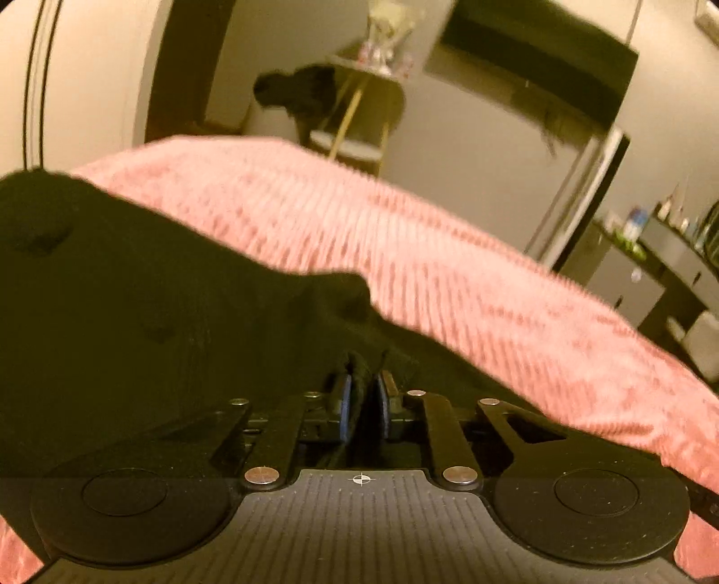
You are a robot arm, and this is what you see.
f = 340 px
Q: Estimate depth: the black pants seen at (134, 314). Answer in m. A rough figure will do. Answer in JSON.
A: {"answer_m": 0.16}
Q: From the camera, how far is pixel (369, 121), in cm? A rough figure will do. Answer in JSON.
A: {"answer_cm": 165}
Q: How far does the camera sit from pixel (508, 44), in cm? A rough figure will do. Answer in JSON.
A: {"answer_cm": 117}
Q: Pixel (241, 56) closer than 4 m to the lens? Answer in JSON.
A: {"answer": true}
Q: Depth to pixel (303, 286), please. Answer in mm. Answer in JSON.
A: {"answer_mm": 231}
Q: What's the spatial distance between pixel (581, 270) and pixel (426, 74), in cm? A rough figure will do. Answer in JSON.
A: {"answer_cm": 126}
